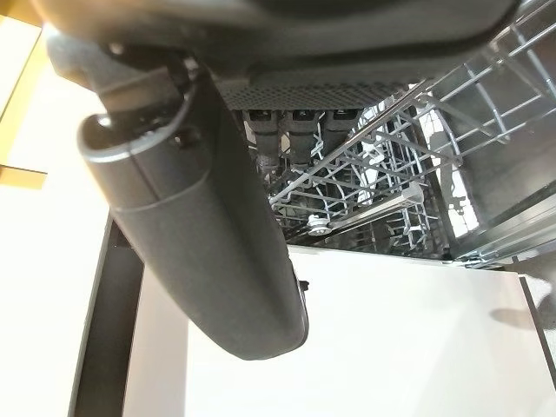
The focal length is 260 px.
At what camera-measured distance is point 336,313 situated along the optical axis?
286mm

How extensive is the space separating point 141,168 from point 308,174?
172 mm

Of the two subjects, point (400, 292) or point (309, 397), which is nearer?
point (309, 397)

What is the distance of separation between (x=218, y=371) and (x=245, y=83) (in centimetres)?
20.7

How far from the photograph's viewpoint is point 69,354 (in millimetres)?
153

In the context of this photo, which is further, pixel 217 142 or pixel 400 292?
pixel 400 292

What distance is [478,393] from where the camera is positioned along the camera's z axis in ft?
1.182

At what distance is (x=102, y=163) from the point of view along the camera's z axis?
50mm

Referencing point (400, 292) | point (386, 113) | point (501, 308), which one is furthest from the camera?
point (501, 308)

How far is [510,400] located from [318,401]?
1.223ft

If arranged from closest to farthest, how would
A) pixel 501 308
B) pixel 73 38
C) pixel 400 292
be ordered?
pixel 73 38, pixel 400 292, pixel 501 308

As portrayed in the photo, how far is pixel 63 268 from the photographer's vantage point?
0.171 meters

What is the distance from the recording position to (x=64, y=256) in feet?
0.570

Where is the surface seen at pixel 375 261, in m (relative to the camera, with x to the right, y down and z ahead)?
(0.134, 0.059, 0.359)

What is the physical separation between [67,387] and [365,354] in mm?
257

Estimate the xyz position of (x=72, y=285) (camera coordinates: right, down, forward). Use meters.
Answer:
(-0.129, 0.043, 0.169)

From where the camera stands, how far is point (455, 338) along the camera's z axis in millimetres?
382

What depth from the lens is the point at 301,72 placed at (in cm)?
6.1

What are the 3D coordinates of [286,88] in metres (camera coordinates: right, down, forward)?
(0.003, -0.034, 0.070)

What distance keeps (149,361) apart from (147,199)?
0.588 ft

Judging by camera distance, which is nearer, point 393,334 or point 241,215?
point 241,215

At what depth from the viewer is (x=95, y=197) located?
0.642 feet

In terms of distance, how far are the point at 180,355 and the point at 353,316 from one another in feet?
0.614
